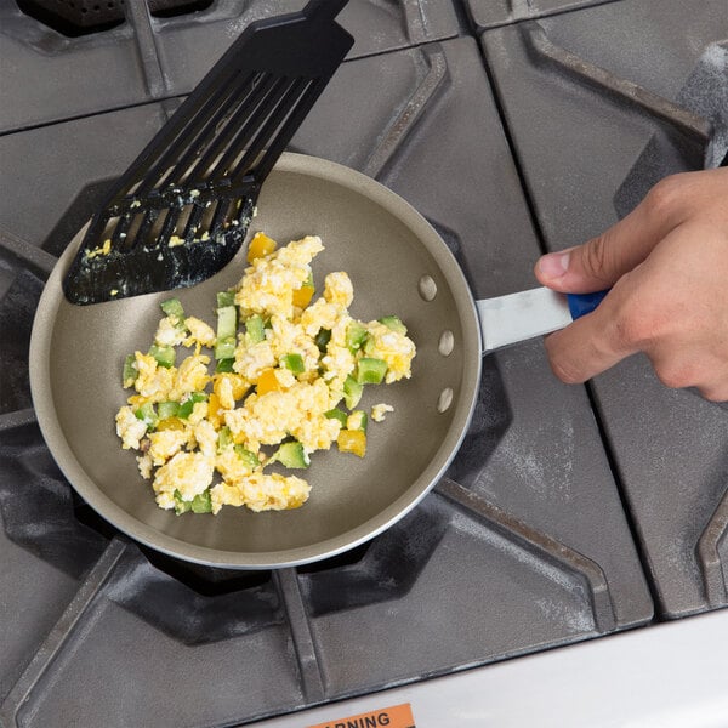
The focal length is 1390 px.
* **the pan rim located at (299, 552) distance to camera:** 58.4 cm.
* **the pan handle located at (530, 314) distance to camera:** 60.8 cm.
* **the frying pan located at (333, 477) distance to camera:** 63.5 cm.
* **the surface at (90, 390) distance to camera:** 63.5 cm.
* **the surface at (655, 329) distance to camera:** 56.6 cm.
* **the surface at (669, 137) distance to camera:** 67.5 cm.
